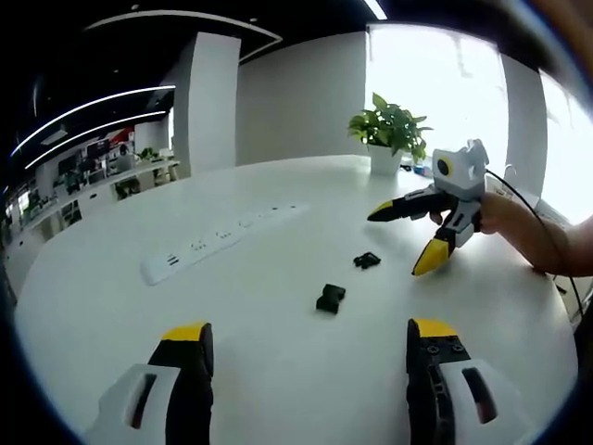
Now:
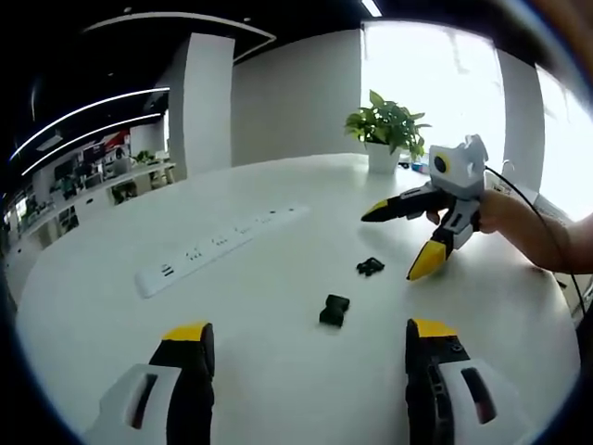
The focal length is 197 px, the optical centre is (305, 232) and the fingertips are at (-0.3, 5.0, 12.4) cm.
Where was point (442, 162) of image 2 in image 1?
[445, 165]
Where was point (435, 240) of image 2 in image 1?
[437, 238]
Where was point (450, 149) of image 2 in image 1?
[453, 153]
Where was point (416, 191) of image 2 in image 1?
[420, 193]
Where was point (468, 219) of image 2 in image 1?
[469, 219]
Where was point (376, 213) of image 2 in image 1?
[381, 213]
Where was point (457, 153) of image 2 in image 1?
[459, 157]
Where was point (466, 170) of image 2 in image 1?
[467, 172]
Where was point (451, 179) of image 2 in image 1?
[454, 181]
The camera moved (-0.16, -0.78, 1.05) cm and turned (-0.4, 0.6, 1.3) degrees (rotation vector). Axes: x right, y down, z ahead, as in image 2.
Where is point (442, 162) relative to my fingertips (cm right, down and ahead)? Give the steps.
In image 1: (445, 165)
Lens distortion: too large to triangulate
Depth by eye ≈ 18.6 cm
Right of the camera ≈ 16.7 cm
Down from the camera ≈ -8.5 cm
From the fingertips = (right, down, depth) - fingertips = (16.7, -8.5, 18.6) - (-0.3, 5.0, 12.4) = (17.0, -13.5, 6.2) cm
Between the fingers? no
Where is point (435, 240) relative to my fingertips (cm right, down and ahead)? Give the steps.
In image 1: (437, 238)
Lens distortion: too large to triangulate
Depth by eye ≈ 17.2 cm
Right of the camera ≈ 13.5 cm
Down from the camera ≈ 0.8 cm
From the fingertips = (right, down, depth) - fingertips = (13.5, 0.8, 17.2) - (-0.3, 5.0, 12.4) = (13.8, -4.2, 4.8) cm
Between the fingers? no
